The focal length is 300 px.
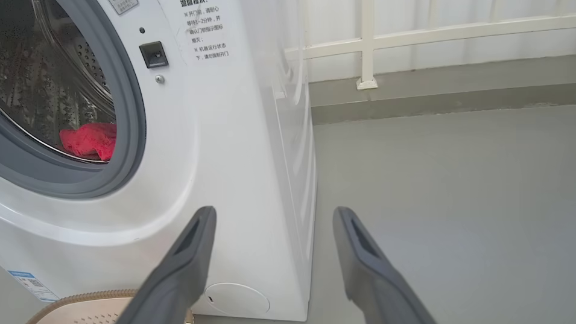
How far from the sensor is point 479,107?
2.982 feet

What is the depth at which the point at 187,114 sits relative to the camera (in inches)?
11.04

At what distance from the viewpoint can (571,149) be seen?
715mm

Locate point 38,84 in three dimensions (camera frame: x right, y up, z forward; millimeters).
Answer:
(-434, 135, 476)

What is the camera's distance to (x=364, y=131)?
93.1cm

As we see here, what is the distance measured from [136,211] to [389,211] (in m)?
0.497

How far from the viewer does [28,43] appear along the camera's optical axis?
475mm

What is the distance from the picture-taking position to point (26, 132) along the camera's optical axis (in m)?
0.413

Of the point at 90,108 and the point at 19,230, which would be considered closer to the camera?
the point at 19,230

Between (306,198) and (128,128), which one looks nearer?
(128,128)

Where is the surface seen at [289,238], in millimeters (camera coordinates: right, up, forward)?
(1, -88, 343)

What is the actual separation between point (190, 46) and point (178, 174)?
5.90 inches

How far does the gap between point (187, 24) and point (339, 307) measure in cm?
46.2

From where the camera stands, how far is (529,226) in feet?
1.845

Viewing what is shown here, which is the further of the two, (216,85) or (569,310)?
(569,310)

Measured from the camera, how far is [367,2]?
2.815 feet

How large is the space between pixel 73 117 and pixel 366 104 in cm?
76.6

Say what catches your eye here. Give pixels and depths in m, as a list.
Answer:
- white railing (422, 35): 0.909 m
